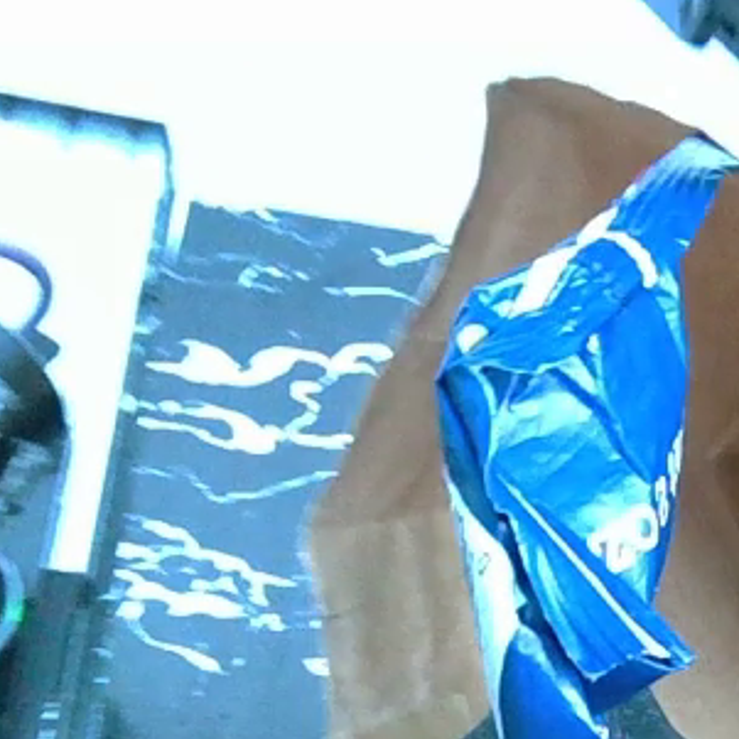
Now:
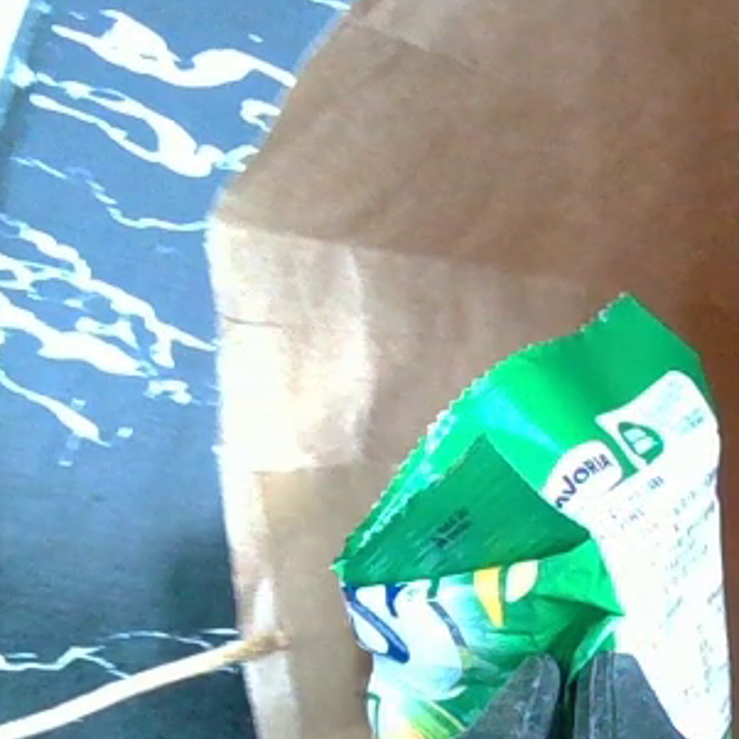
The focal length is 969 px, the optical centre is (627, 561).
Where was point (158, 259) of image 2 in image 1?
[245, 522]
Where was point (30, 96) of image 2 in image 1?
[138, 419]
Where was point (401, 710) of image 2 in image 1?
out of view
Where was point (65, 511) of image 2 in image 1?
[202, 731]
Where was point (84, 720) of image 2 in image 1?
out of view
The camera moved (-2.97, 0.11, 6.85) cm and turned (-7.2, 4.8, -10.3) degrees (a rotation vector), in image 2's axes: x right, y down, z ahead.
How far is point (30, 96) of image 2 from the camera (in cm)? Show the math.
In image 1: (138, 419)
Lens distortion: too large to triangulate
Depth ≈ 30.2 cm
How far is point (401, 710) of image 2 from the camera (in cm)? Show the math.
In image 1: out of view, so can't triangulate
Depth ≈ 15.0 cm
